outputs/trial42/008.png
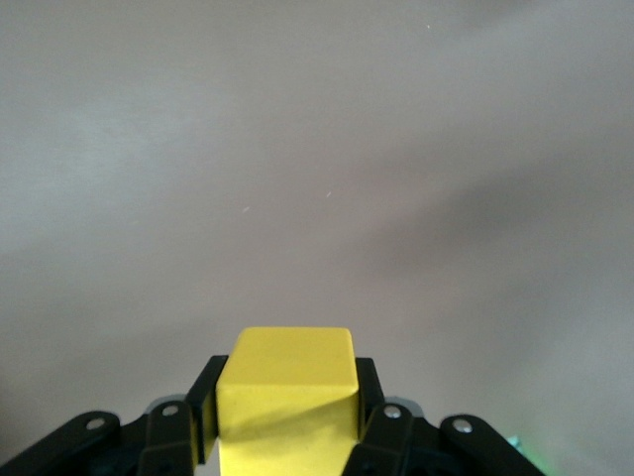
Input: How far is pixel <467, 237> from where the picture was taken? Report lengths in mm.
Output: 478
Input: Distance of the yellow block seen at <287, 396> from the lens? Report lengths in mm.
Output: 141
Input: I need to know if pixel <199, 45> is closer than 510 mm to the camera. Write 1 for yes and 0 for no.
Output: 1
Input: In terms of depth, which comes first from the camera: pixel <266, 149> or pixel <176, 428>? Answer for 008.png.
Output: pixel <176, 428>
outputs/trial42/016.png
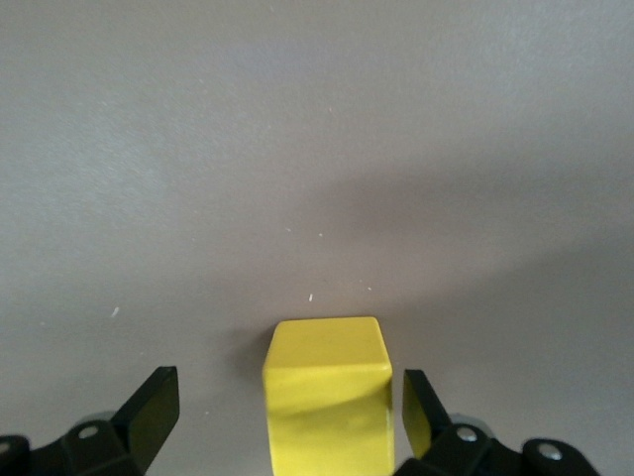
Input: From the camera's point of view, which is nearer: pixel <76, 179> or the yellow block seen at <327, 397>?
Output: yellow block seen at <327, 397>
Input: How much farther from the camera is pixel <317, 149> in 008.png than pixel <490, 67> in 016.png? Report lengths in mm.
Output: 268
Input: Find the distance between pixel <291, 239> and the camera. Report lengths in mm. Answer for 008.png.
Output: 461
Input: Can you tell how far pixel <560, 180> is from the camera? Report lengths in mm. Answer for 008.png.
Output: 467
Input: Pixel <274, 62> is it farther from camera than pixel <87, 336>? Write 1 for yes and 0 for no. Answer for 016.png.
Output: 0
